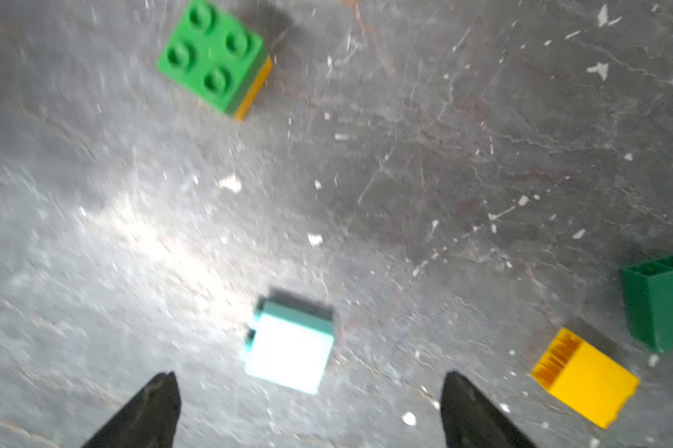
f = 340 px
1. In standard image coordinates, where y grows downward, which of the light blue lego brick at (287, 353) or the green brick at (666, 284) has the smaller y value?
The green brick.
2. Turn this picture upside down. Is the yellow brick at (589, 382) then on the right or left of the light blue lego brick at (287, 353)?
Left.
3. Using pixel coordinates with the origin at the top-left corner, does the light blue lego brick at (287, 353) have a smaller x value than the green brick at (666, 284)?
Yes.
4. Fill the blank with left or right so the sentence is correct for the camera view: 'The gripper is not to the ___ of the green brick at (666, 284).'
Right.
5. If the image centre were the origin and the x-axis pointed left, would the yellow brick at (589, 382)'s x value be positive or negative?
Negative.
